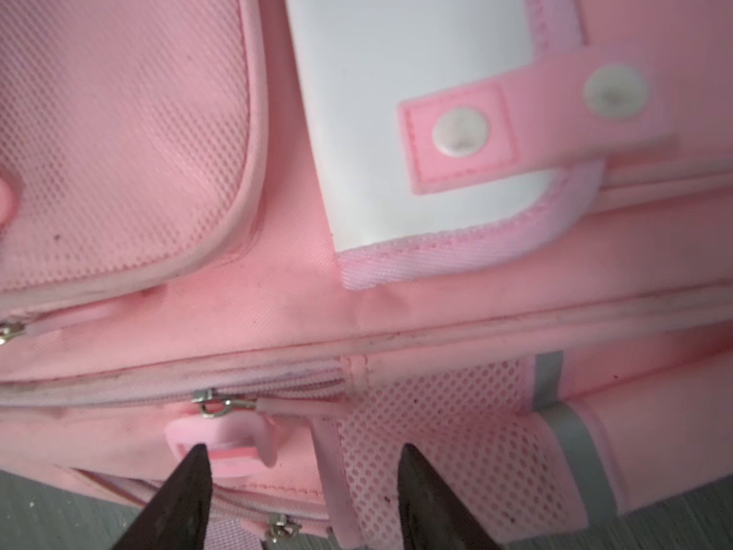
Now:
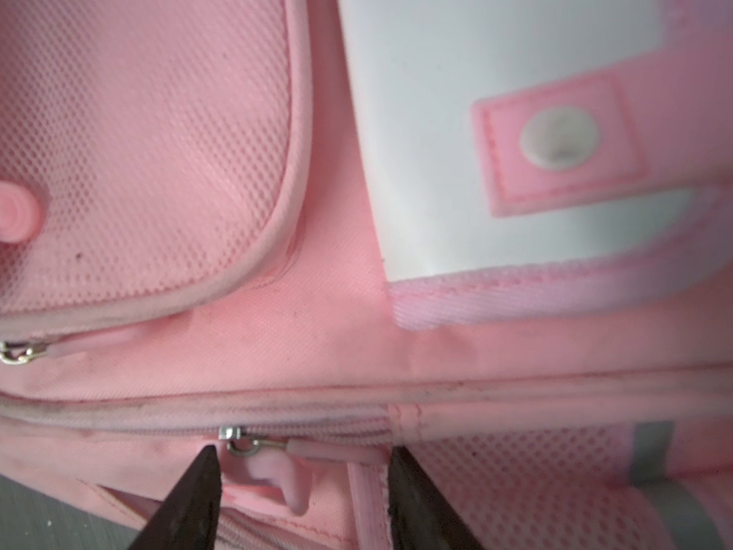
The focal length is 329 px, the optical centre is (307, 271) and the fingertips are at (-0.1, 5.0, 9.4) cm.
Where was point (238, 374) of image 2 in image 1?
[209, 340]
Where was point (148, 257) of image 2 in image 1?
[125, 236]
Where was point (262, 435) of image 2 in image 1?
[232, 394]
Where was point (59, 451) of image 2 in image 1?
[29, 437]
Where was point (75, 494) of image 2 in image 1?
[52, 476]
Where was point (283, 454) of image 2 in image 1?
[253, 413]
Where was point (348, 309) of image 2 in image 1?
[304, 278]
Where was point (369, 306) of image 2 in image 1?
[322, 274]
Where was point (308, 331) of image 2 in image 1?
[271, 298]
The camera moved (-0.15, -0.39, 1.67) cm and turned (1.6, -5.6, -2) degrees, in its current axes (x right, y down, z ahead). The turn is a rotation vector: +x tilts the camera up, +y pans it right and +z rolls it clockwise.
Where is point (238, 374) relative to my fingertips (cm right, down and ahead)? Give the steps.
Match in image 1: (209, 340)
Lens distortion: small
Without the rotation = (209, 340) rotated by (-1.6, 5.6, 2) degrees = (240, 345)
Shift in y = 345 - 374 = -29 px
Pixels from centre = 345 - 271 = 74 px
Depth = (focal length * move down - pixels from centre * move ahead) / shift = (329 * (-0.39) - 74 * 1.67) / (-29) = (-128.31 - 123.58) / (-29) = -251.89 / (-29) = 8.7 cm
Right of the camera ~ -1.8 cm
Down from the camera ~ 2.5 cm
From the fingertips = (right, down, depth) - fingertips = (-1.8, 2.5, 8.7) - (-0.1, 5.0, 9.4) = (-1.7, -2.5, -0.7) cm
Between the fingers? no
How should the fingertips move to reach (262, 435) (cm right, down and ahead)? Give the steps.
Match in image 1: (232, 394)
Lens distortion: small
Without the rotation = (232, 394) rotated by (-1.6, 5.6, 2) degrees = (260, 400)
Shift in y = 400 - 435 = -35 px
Pixels from centre = 400 - 271 = 129 px
Depth = (focal length * move down - pixels from centre * move ahead) / shift = (329 * (-0.39) - 129 * 1.67) / (-35) = (-128.31 - 215.43) / (-35) = -343.74 / (-35) = 9.8 cm
Right of the camera ~ -1.3 cm
Down from the camera ~ 4.6 cm
From the fingertips = (right, down, depth) - fingertips = (-1.3, 4.6, 9.8) - (-0.1, 5.0, 9.4) = (-1.2, -0.4, 0.4) cm
Between the fingers? maybe
